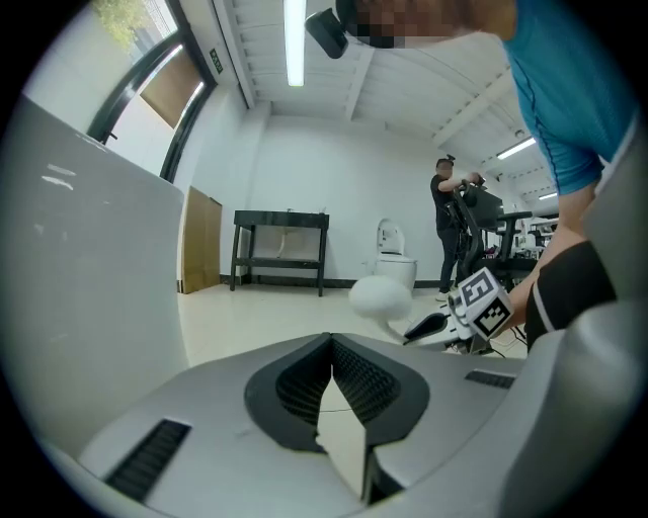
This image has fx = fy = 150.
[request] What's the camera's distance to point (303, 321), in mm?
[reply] 954
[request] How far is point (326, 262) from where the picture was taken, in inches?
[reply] 81.5
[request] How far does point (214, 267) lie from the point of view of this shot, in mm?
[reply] 1597
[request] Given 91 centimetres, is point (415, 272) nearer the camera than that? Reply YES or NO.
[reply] NO
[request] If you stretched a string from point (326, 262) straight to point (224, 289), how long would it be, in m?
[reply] 1.301
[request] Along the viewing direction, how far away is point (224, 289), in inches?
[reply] 58.0
